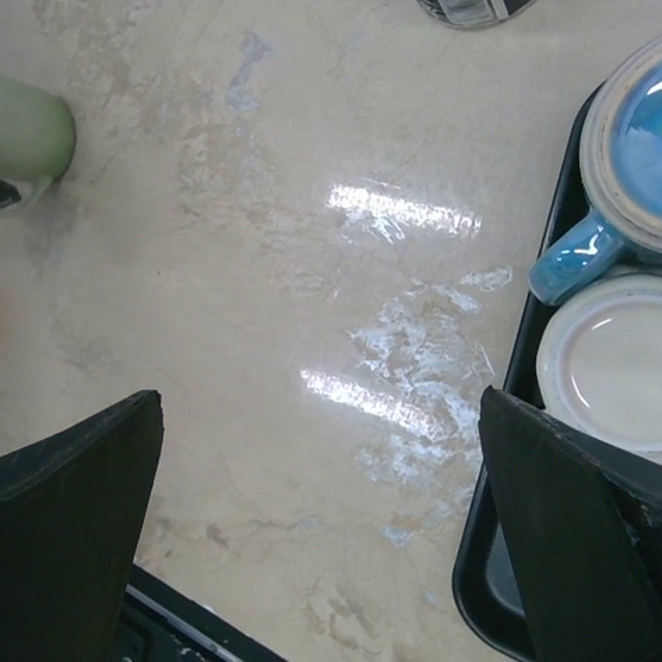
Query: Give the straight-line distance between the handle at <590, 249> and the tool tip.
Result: about 147 millimeters
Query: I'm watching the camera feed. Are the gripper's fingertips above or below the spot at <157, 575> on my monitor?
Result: above
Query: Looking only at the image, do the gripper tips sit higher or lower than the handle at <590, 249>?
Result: lower
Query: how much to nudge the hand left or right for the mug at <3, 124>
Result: left by 257 millimeters
